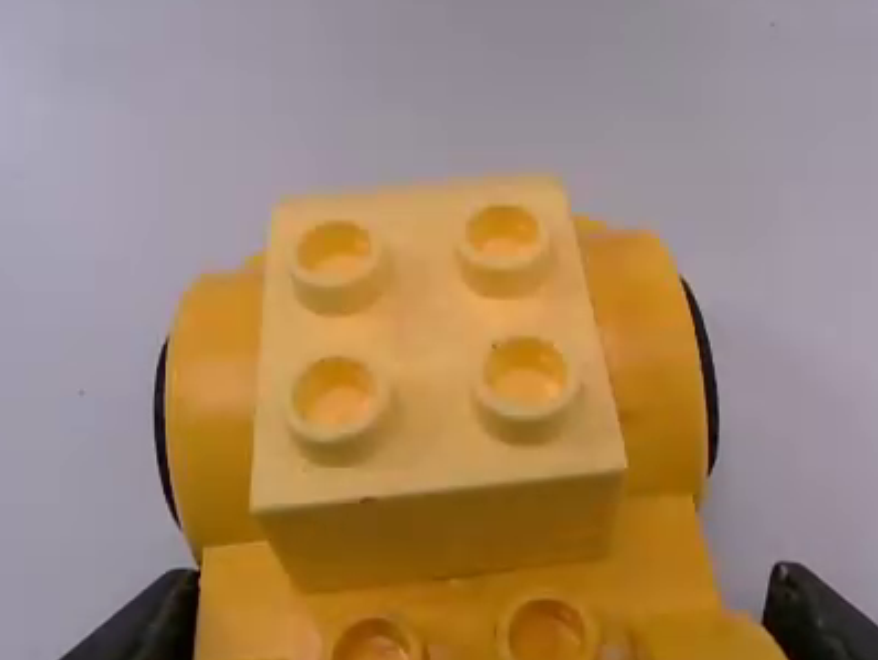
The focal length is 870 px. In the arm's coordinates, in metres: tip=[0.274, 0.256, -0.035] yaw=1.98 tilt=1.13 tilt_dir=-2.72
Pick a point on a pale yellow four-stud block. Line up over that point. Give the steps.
Pale yellow four-stud block: at (435, 341)
Where the gripper would land: (492, 619)
Error right in the image ≈ -0.004 m
Error up in the image ≈ 0.014 m
Image right, in the arm's axes = (cos(yaw), sin(yaw)) = (cos(1.98), sin(1.98)) = (-0.398, 0.917)
Image up, in the arm's axes = (-sin(yaw), cos(yaw)) = (-0.917, -0.398)
Move = error right × image right + error up × image up = -0.004 × (-0.398, 0.917) + 0.014 × (-0.917, -0.398) = (-0.011, -0.009) m
Goal = tip + move = (0.274, 0.256) + (-0.011, -0.009) = (0.263, 0.247) m
Length of the move = √((-0.011)² + (-0.009)²) = 0.014 m
Lined up already (within 0.02 m)? 0.014 < 0.02, so yes
